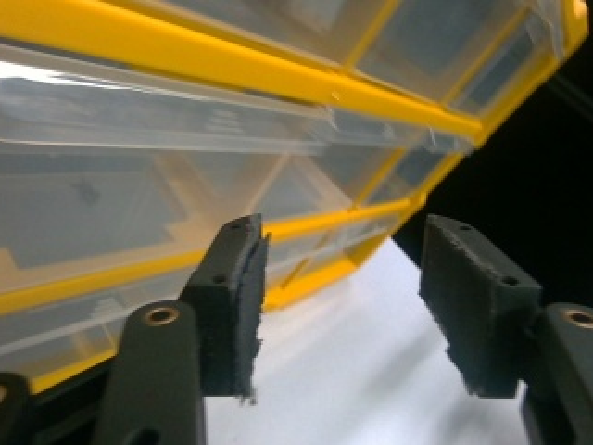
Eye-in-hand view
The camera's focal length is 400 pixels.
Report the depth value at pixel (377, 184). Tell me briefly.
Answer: I'd say 301mm.
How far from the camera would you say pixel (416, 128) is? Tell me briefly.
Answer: 246mm.
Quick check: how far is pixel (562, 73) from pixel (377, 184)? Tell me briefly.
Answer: 1134mm
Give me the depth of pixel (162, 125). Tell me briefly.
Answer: Close to 106mm.
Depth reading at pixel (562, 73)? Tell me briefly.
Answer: It's roughly 1107mm from the lens.
